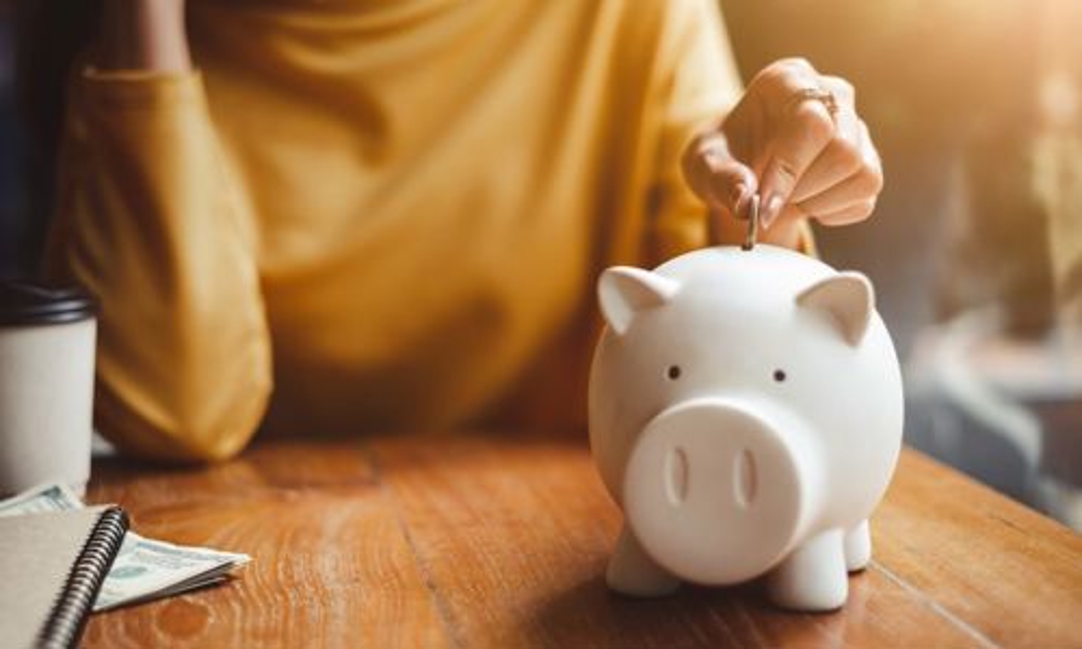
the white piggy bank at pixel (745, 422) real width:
0.129m
